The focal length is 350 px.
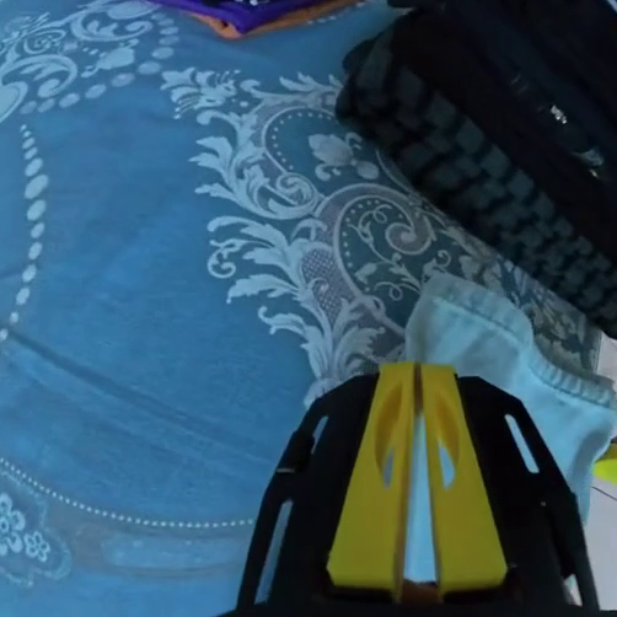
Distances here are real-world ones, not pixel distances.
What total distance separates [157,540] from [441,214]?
0.422 metres

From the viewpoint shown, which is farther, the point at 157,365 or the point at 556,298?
the point at 556,298

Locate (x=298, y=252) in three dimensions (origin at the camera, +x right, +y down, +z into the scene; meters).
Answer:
(-0.011, -0.051, 0.324)

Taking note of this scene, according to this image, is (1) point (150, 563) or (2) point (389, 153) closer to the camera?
(1) point (150, 563)

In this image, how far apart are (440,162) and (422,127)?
0.041 meters

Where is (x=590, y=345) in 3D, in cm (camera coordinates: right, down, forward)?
(38.7, 3.7, 37.1)

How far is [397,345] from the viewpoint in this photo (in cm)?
31.3

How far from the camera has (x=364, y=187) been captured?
0.362 m

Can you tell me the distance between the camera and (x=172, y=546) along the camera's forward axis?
0.228 meters

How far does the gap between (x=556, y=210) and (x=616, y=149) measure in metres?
0.094

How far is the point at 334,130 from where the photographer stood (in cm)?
37.8

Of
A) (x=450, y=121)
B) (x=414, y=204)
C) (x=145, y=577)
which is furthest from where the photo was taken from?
(x=414, y=204)

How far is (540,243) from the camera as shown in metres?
0.321

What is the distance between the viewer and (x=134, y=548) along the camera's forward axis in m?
0.222

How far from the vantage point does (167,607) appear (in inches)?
8.18

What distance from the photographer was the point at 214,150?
339 millimetres

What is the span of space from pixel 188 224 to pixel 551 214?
356 millimetres

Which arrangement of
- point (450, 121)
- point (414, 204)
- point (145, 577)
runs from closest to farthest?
1. point (145, 577)
2. point (450, 121)
3. point (414, 204)

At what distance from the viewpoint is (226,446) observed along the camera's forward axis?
0.858 ft

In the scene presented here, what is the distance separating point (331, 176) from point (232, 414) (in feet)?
0.814

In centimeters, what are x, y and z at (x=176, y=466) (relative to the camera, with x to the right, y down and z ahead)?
(-11.0, 11.4, 25.0)

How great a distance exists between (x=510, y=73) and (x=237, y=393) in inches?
13.81

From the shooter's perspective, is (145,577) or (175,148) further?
(175,148)
